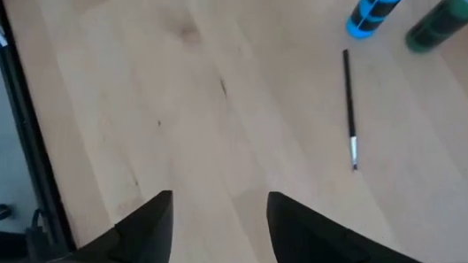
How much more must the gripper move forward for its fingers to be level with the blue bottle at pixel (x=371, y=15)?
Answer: Approx. 0.234 m
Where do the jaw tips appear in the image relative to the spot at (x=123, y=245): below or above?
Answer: Above
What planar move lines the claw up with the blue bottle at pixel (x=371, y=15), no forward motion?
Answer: Right by 0.171 m / up by 0.087 m
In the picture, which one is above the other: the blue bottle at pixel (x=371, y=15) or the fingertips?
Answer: The blue bottle at pixel (x=371, y=15)
